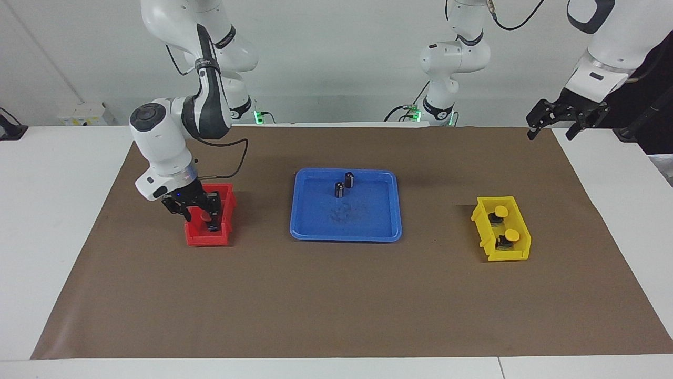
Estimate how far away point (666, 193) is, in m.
1.107
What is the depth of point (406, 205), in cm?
104.1
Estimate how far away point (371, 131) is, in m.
1.232
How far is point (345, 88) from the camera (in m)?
1.860
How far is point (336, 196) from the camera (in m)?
1.051
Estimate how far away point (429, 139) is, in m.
1.210
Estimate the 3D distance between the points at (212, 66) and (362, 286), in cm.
66.4
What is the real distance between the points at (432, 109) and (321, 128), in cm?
46.1
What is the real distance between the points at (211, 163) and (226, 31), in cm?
43.3
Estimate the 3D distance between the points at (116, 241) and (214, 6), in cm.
74.9
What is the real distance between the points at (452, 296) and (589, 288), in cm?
39.0
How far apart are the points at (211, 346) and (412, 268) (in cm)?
56.3
